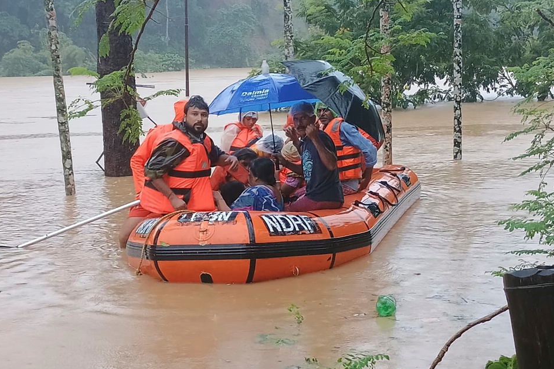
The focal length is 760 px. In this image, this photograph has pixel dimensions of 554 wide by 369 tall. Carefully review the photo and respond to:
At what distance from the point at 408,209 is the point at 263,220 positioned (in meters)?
3.28

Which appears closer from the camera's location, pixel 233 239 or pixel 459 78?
pixel 233 239

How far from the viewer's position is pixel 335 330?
190 inches

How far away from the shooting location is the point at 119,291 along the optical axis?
5798 mm

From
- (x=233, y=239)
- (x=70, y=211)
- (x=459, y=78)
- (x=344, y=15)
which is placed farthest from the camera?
(x=344, y=15)

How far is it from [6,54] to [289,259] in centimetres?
5149

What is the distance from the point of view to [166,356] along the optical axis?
14.7 ft

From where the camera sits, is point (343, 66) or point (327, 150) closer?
point (343, 66)

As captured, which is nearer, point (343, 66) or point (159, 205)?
point (343, 66)

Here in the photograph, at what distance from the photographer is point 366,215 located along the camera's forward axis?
670 centimetres

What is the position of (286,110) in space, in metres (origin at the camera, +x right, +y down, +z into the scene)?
(0.33, -2.43, 24.74)

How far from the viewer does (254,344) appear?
461cm

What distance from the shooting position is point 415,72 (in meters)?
24.4

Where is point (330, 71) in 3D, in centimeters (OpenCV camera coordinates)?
(41, -86, 578)

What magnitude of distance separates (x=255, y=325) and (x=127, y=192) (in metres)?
5.77

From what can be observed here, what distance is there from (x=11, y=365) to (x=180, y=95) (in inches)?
1200

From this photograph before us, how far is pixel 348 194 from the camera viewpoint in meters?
7.52

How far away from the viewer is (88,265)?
6614 millimetres

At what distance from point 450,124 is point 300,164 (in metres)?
13.0

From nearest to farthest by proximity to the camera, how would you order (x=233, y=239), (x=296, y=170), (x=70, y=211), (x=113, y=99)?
(x=113, y=99), (x=233, y=239), (x=296, y=170), (x=70, y=211)

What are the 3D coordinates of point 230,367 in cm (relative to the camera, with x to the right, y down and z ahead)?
(-27, 104, 428)

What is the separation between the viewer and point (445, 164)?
12307mm

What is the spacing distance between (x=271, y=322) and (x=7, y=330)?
5.82ft
